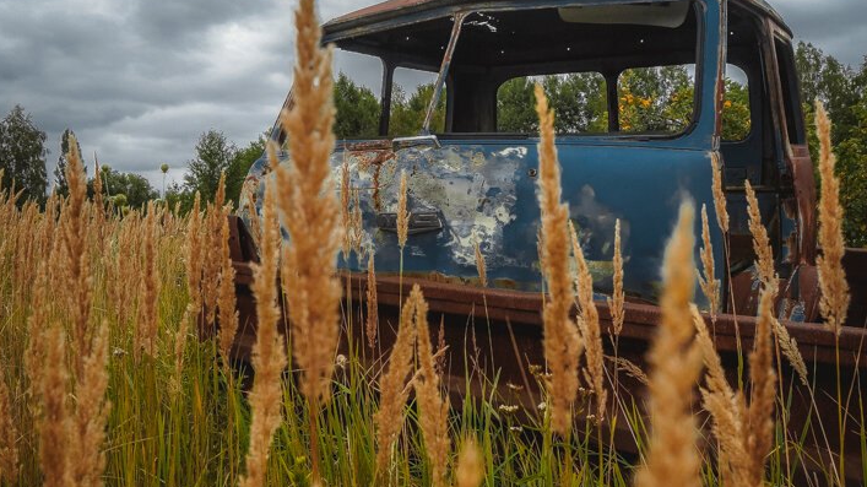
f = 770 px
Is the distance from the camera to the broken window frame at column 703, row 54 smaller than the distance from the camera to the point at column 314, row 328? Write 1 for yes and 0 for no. 0
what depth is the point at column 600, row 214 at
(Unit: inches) That's 112.9 in.
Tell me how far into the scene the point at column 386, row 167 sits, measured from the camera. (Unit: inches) 125.9 in or so.
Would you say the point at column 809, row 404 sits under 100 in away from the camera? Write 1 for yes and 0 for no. 1
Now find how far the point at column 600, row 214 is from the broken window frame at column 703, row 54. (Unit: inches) 28.2 in or so.
